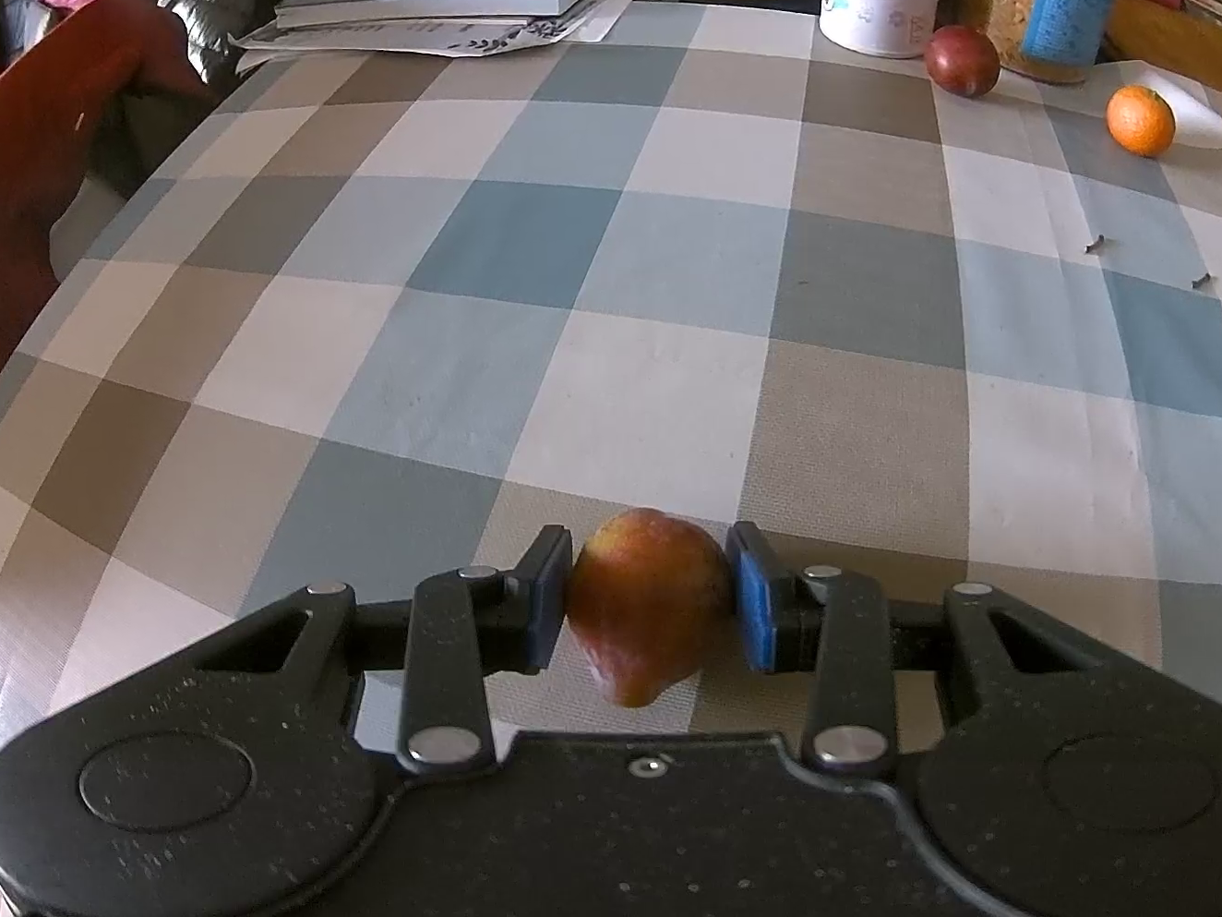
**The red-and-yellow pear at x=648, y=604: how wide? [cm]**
3.5 cm

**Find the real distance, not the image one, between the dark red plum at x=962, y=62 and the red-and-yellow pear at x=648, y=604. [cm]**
28.7 cm

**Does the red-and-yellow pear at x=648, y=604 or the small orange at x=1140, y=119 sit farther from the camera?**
the small orange

